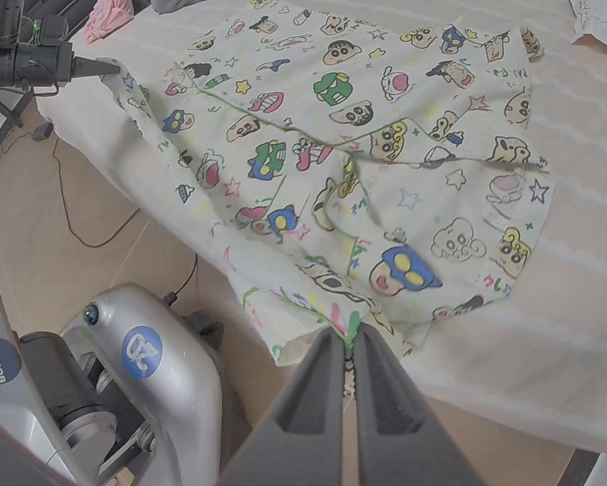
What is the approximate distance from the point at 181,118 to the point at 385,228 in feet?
1.081

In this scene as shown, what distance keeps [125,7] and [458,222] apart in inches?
39.62

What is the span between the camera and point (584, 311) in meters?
0.183

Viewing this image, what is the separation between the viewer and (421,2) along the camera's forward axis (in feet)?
1.078

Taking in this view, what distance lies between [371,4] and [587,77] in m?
0.377

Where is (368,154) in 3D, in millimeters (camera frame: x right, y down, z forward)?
(65, -87, 261)

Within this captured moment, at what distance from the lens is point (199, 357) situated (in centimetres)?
48.8

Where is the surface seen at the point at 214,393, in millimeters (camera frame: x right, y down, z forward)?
(-160, 267, 467)

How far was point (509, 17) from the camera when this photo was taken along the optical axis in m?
0.276

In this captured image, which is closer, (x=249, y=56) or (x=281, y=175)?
(x=281, y=175)

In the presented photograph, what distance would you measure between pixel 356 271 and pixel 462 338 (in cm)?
11.2

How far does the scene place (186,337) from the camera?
0.506m

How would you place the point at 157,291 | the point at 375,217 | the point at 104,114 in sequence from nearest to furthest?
the point at 375,217
the point at 104,114
the point at 157,291

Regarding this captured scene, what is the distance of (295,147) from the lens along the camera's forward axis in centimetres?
29.7

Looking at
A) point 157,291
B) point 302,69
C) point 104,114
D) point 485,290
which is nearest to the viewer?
point 485,290

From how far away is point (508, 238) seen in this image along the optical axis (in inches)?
8.28

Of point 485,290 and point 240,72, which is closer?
point 485,290

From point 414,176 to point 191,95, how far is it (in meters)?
0.350

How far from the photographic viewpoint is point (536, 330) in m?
0.196

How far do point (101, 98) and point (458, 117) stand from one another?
0.663m

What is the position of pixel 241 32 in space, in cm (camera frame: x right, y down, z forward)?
(-12.3, -36.5, 40.0)

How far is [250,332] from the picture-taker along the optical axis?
704 millimetres

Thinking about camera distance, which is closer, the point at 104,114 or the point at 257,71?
the point at 257,71
